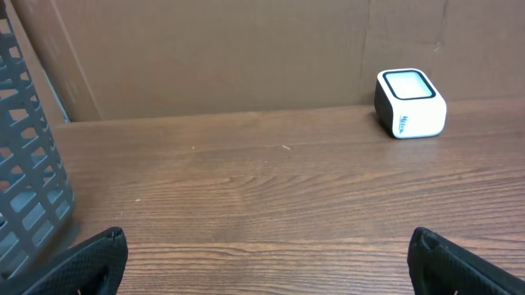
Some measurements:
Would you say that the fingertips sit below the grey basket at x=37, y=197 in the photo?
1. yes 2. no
1
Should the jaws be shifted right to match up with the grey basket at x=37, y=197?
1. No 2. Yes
1
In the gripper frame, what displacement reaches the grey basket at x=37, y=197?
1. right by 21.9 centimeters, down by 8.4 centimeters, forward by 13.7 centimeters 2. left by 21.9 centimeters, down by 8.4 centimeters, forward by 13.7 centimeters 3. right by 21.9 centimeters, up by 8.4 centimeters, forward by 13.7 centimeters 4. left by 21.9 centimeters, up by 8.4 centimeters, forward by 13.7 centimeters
2
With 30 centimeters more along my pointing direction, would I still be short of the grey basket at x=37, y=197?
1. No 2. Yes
1
